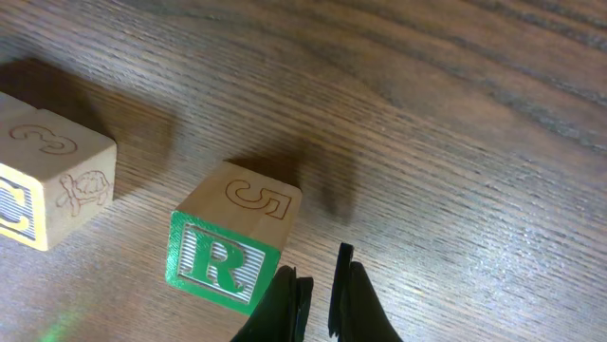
**Is pixel column 555, row 123 nearer to the camera than pixel column 506, row 290, or the other way round?**
Pixel column 555, row 123.

**How far from the camera would you say pixel column 303, row 196 is?**
Around 105 mm.

**how far is pixel column 506, row 290 from pixel column 315, row 218 in real life**
Around 72 mm.

**How much distance separates the camera from pixel column 224, row 205?**
Around 90 mm.

**For this image, determine the depth of pixel column 315, row 218.**
Around 108 mm.

**how far is pixel column 303, row 196 from pixel column 583, row 200 in real life**
Around 82 mm.

**Work out how far pixel column 583, row 200 is from the camera's viewpoint.**
Around 88 mm.

**What distance is pixel column 18, row 218 from the camera at?**
Around 93 mm.

